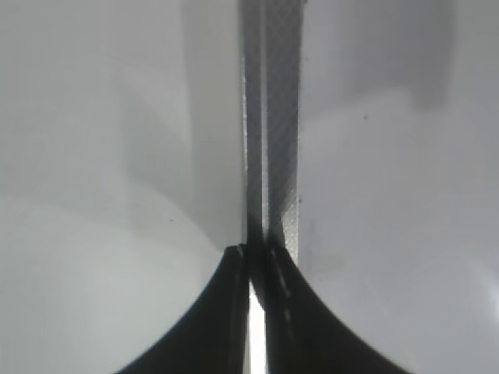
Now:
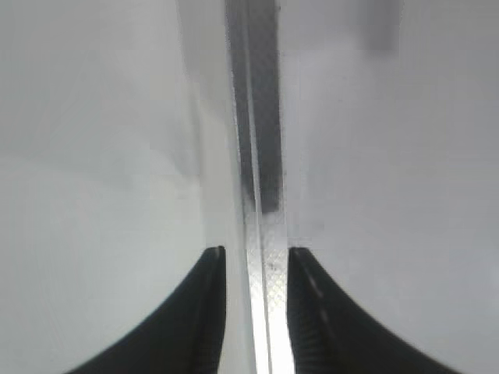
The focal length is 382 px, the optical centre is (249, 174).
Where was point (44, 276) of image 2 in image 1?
[1, 304]
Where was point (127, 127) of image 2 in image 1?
[102, 128]
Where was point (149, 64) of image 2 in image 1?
[130, 50]
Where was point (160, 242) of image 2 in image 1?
[141, 267]
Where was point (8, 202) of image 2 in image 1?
out of view
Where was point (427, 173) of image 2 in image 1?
[464, 194]
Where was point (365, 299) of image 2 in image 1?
[381, 336]
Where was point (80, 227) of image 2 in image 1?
[44, 247]
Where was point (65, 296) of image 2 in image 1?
[27, 327]
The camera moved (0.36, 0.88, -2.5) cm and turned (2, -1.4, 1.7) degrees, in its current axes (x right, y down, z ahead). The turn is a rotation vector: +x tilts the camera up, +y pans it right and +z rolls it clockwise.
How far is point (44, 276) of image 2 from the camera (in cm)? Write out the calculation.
Match in image 1: (1, 304)
Lens distortion: small
Without the rotation = (1, 304) rotated by (-2, 1.4, -1.7) degrees = (15, 324)
Parallax in y = 324 - 276 = 48 px
Pixels from centre = 324 - 174 = 150 px
Depth = (focal length × move down - pixels from centre × move ahead) / parallax = (382 × 0.88 - 150 × (-2.5)) / 48 = (336.16 - (-375)) / 48 = 711.16 / 48 = 14.8 cm
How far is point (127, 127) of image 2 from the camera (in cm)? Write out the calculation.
Match in image 1: (102, 128)
Lens distortion: small
Without the rotation = (102, 128) rotated by (-2, 1.4, -1.7) degrees = (112, 146)
Parallax in y = 146 - 127 = 19 px
Pixels from centre = 146 - 174 = -28 px
Depth = (focal length × move down - pixels from centre × move ahead) / parallax = (382 × 0.88 - (-28) × (-2.5)) / 19 = (336.16 - 70) / 19 = 266.16 / 19 = 14.0 cm
